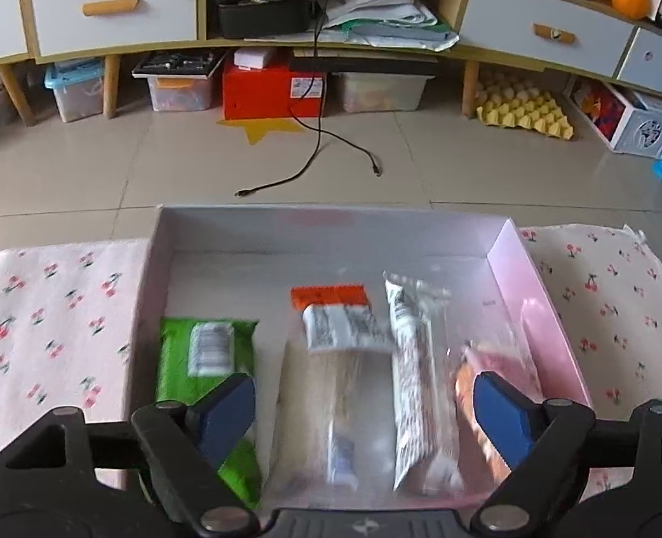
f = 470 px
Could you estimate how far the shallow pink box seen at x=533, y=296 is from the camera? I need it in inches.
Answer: 11.6
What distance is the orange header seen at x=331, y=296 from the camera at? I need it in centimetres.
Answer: 31.0
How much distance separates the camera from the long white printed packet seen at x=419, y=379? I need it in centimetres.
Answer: 24.6
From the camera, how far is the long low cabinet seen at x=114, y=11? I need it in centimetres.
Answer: 76.6
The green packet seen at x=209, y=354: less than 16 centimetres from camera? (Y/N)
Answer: N
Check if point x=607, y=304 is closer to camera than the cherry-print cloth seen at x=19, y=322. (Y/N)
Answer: N
